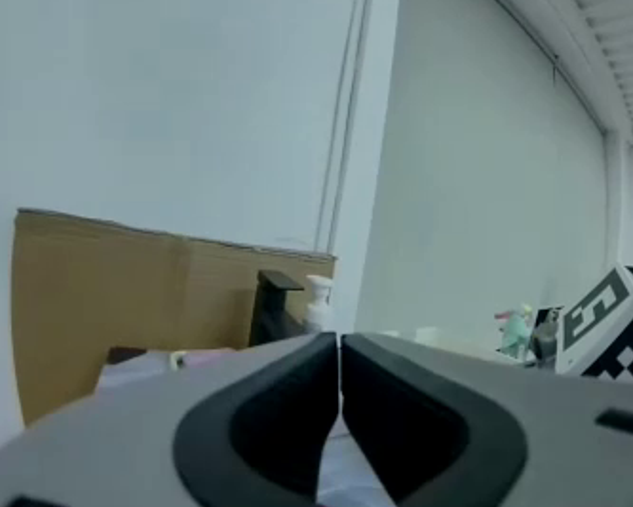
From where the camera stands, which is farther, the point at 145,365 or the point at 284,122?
the point at 284,122

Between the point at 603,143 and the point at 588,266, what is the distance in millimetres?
1703

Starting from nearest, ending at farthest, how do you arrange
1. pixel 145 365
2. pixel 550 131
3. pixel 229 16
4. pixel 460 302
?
pixel 145 365
pixel 229 16
pixel 460 302
pixel 550 131

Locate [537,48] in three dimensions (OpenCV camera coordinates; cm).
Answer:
(162.7, -144.9, 139.1)

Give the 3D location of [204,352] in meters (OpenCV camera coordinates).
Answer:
(-0.180, 0.163, 0.455)

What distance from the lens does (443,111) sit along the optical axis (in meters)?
1.01

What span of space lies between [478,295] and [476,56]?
3.975 ft

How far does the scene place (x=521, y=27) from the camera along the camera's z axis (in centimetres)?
127.4

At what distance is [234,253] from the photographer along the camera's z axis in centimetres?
53.4

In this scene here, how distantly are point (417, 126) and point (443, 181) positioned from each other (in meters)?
0.26

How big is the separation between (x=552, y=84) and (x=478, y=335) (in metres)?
1.97

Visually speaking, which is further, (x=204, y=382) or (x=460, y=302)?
(x=460, y=302)

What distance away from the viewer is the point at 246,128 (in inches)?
20.94

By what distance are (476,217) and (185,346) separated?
1230 mm

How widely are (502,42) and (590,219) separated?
2175 millimetres

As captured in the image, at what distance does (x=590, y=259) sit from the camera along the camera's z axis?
227.7 cm

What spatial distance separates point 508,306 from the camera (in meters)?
1.46

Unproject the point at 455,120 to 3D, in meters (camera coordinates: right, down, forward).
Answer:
(0.597, -0.558, 1.048)

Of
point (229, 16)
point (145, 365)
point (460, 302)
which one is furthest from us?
point (460, 302)

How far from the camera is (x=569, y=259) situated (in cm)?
191.4

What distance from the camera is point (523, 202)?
4.604ft

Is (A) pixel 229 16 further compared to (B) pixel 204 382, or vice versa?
(A) pixel 229 16

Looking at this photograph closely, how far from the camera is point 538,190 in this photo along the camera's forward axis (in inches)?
58.70
